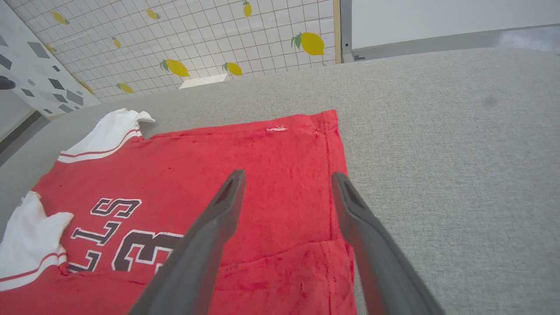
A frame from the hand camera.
(1) Distance of pixel (127, 192) from the lens?
Solution: approximately 0.254 m
(2) Find the depth of pixel (118, 243).
Solution: approximately 0.214 m
(3) If I'm looking through this camera, how far away is pixel (359, 28)?
Solution: approximately 0.885 m
(4) Estimate the camera's range to pixel (141, 242).
Solution: approximately 0.207 m
(5) Does pixel (427, 32) or pixel (65, 287) sit farther from the camera?
Solution: pixel (427, 32)
(6) Depth to pixel (150, 136), please.
Solution: approximately 0.324 m
